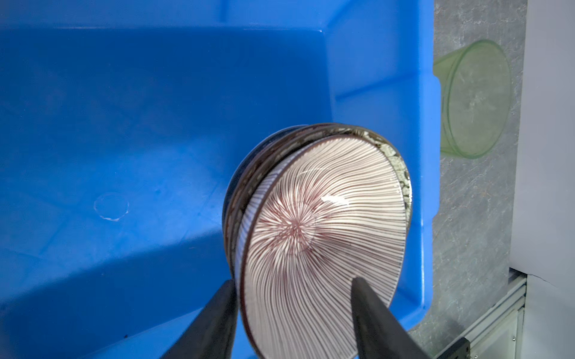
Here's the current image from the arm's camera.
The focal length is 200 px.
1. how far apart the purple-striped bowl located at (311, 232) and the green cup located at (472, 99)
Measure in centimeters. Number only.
15.4
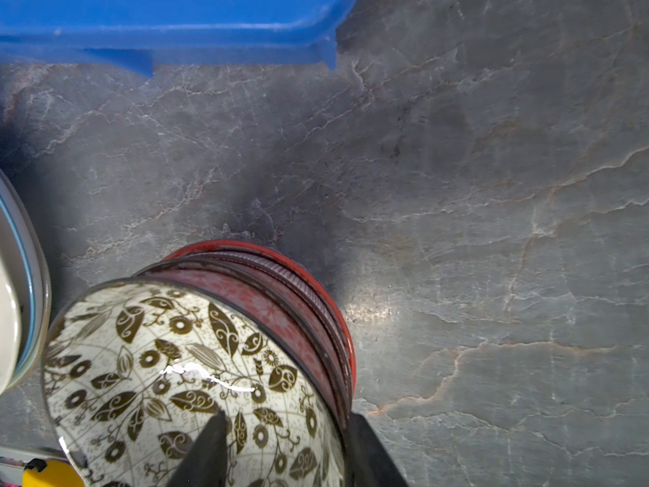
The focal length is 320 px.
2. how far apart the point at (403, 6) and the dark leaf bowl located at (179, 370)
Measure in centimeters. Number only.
20.1
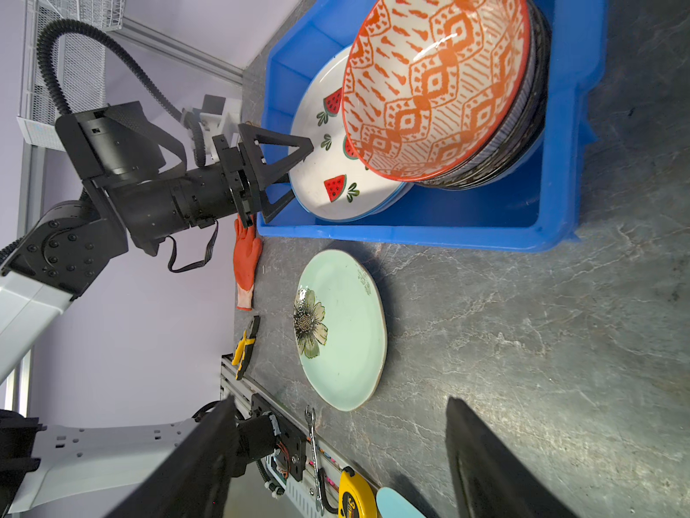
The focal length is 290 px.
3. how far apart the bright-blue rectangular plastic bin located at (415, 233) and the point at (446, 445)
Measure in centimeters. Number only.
14.7
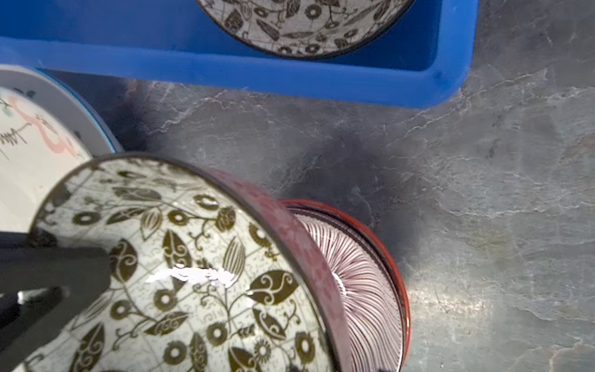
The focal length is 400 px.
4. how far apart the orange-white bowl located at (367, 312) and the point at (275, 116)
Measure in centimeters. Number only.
13.2
